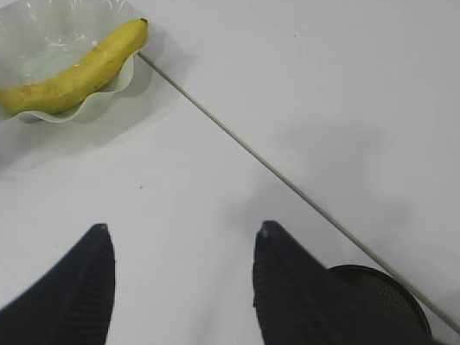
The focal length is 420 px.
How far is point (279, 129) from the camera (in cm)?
47.8
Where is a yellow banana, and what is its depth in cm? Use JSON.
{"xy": [63, 92], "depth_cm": 49.5}
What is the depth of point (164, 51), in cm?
56.6
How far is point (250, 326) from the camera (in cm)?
36.7
